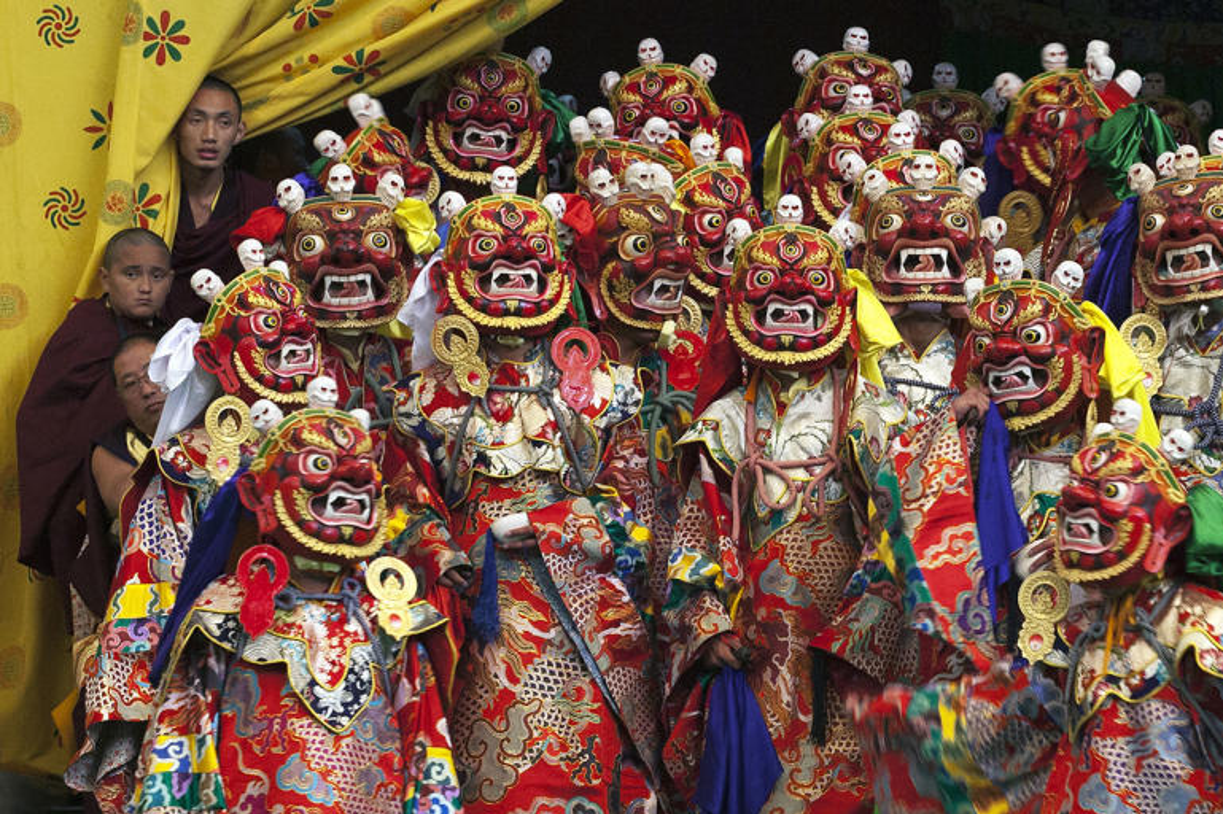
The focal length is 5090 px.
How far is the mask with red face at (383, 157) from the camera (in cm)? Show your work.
Endpoints: (345, 137), (437, 196)
Actual span ≈ 35.4 cm
Span in the image = √((437 − 345)² + (196 − 137)²) = 109 px
Distance from the camera = focal length × actual span / span in the image = 5090 × 35.4 / 109 = 1653.1 cm
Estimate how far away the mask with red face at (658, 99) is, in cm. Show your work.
Endpoints: (609, 109), (721, 109)
Actual span ≈ 38.2 cm
Span in the image = 721 − 609 = 112 px
Distance from the camera = focal length × actual span / span in the image = 5090 × 38.2 / 112 = 1736.1 cm
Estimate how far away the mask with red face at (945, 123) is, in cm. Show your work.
Endpoints: (911, 108), (989, 108)
Actual span ≈ 27.4 cm
Span in the image = 989 − 911 = 78 px
Distance from the camera = focal length × actual span / span in the image = 5090 × 27.4 / 78 = 1788.0 cm
